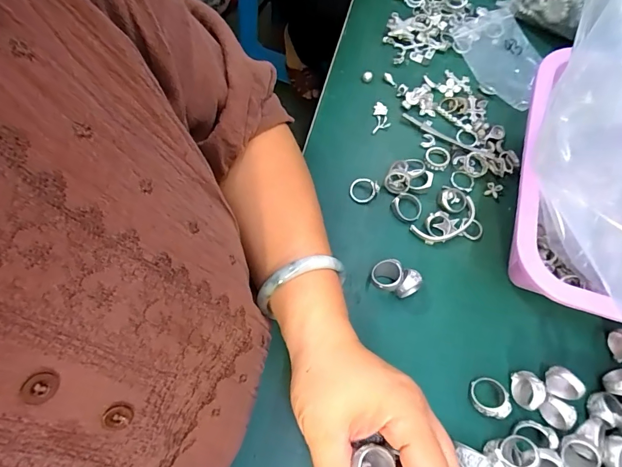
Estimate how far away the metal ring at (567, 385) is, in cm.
29.1
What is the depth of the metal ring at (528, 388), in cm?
29.0
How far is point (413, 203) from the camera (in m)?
0.343
